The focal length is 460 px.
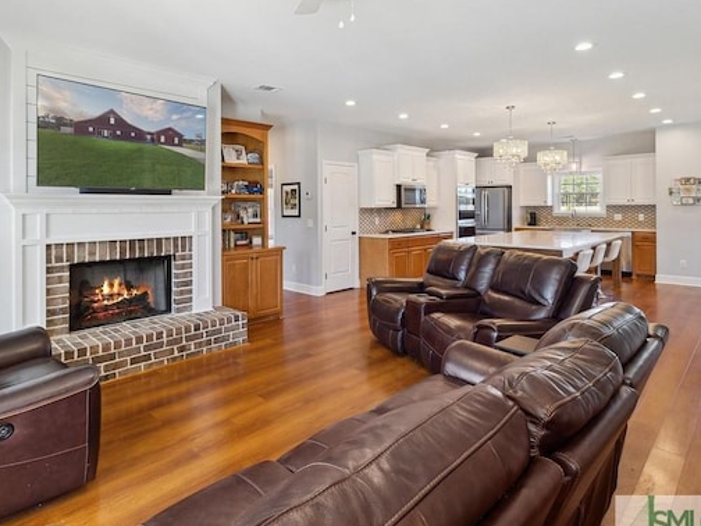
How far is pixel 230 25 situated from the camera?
337 centimetres

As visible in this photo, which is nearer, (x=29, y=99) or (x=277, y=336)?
(x=29, y=99)

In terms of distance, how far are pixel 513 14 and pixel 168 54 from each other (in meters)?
2.78

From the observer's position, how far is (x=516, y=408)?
1.04m

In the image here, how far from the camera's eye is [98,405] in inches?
82.3

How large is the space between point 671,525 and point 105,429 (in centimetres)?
289

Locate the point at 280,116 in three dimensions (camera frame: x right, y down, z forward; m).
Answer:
(-1.03, -2.14, 6.68)

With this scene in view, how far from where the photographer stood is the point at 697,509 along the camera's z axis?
7.08 feet

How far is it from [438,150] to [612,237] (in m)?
4.07

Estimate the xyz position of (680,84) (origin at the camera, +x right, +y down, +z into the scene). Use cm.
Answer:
(365, -199, 545)

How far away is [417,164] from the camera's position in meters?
8.61

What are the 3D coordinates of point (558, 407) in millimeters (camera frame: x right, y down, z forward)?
(479, 334, 1124)

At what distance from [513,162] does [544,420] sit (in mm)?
6208

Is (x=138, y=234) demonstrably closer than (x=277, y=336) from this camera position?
Yes

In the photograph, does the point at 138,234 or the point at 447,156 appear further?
the point at 447,156

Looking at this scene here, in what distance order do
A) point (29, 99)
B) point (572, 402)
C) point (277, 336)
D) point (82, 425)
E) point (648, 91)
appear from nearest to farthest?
point (572, 402), point (82, 425), point (29, 99), point (277, 336), point (648, 91)

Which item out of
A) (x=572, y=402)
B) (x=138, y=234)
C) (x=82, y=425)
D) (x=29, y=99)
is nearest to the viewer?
(x=572, y=402)

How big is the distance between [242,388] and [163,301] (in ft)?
5.32

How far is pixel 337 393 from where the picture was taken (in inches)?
133

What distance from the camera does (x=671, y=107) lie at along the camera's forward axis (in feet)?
22.2

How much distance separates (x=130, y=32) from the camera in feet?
11.2

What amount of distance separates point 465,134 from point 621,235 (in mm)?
3035

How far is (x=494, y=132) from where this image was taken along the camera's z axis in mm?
8480
